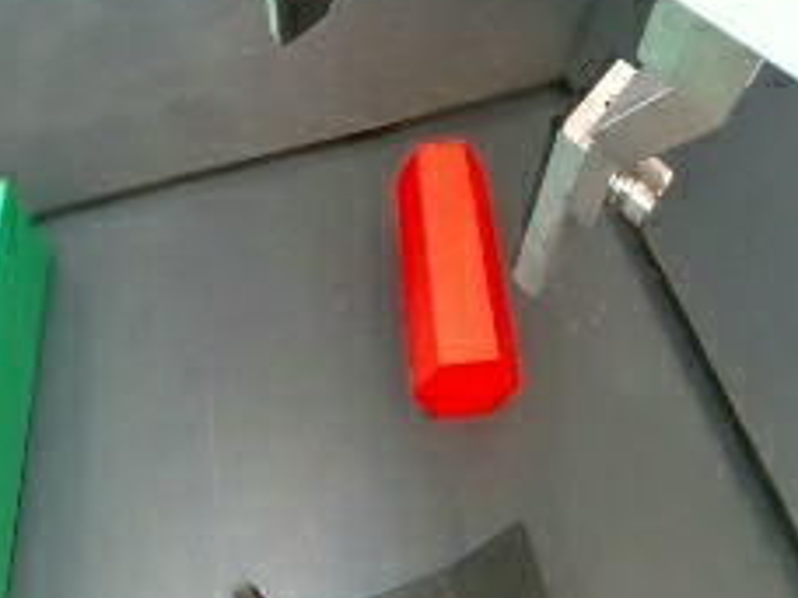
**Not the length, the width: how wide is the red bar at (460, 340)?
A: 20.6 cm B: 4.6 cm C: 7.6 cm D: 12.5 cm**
B

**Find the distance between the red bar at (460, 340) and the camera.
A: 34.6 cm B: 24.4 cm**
B

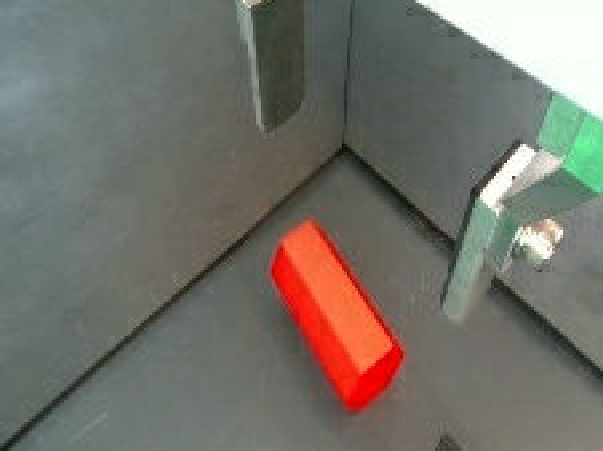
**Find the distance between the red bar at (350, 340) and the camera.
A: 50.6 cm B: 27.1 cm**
B

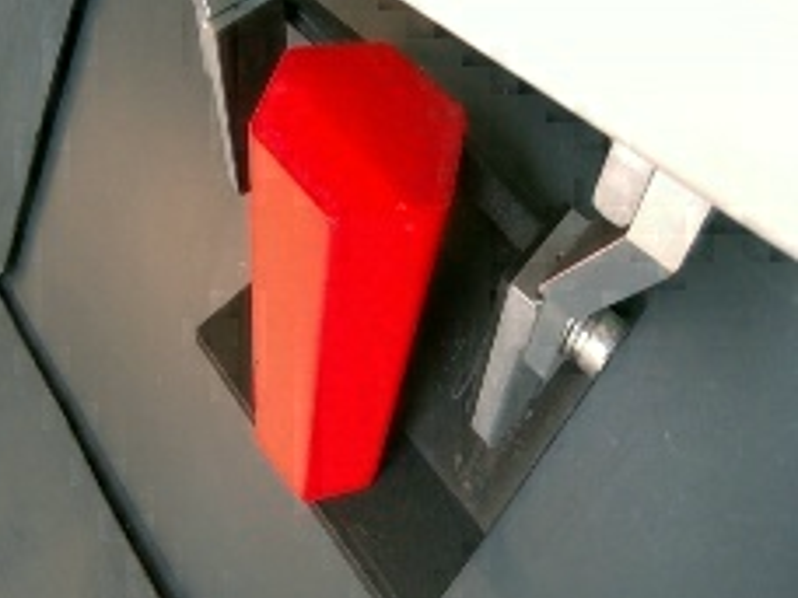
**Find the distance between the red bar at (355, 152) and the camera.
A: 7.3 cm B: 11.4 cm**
B

